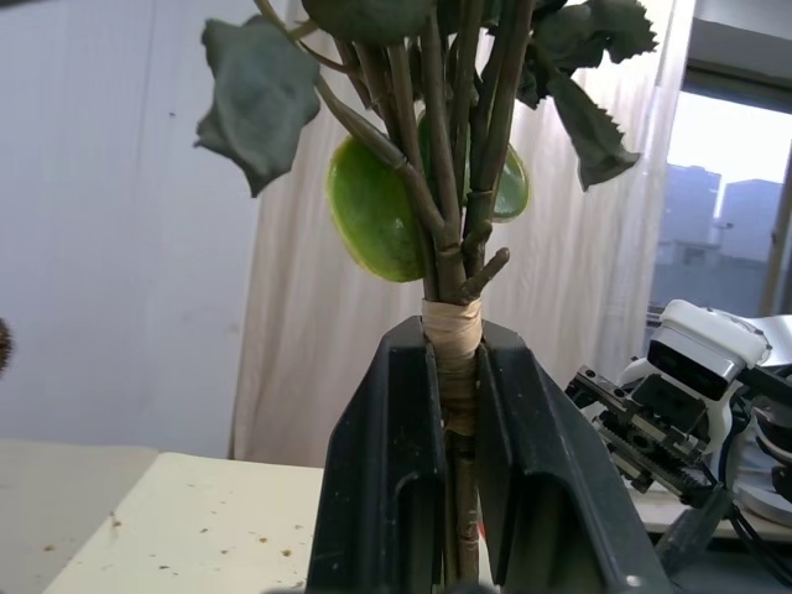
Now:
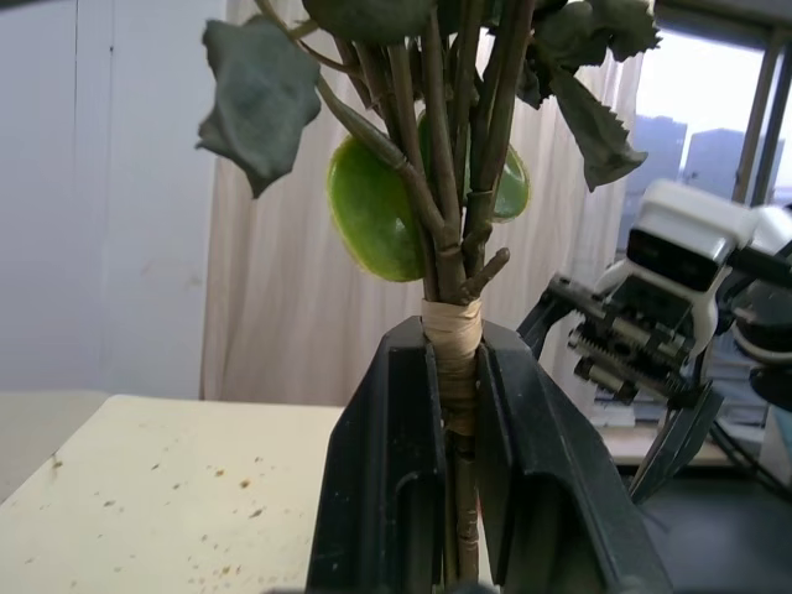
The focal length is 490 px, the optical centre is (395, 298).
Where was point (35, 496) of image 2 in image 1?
[98, 556]
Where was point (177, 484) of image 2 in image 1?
[225, 549]
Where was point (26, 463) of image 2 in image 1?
[89, 521]
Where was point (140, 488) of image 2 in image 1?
[191, 552]
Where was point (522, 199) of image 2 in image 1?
on the gripper
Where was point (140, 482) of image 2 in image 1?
[191, 545]
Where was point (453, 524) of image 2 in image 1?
on the gripper
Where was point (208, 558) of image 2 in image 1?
out of view
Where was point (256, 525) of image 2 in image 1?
out of view
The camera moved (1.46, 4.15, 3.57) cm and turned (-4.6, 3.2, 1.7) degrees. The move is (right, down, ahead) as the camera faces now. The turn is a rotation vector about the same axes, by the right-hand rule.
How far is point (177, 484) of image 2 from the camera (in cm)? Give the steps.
Match in image 1: (225, 549)
Lens distortion: small
Without the rotation = (225, 549) rotated by (4.6, -3.2, -1.7) degrees = (208, 511)
Disparity in x = 208 - 177 = 31 px
Pixels from centre = 208 - 395 = -187 px
Depth = (focal length · move right - pixels from centre · move ahead) / disparity = (490 · 1.46 - (-187) · 3.57) / 31 = (715.4 - (-667.59)) / 31 = 1382.99 / 31 = 44.6 cm
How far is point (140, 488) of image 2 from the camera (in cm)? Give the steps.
Match in image 1: (191, 552)
Lens distortion: small
Without the rotation = (191, 552) rotated by (4.6, -3.2, -1.7) degrees = (174, 516)
Disparity in x = 174 - 140 = 34 px
Pixels from centre = 174 - 395 = -221 px
Depth = (focal length · move right - pixels from centre · move ahead) / disparity = (490 · 1.46 - (-221) · 3.57) / 34 = (715.4 - (-788.97)) / 34 = 1504.37 / 34 = 44.2 cm
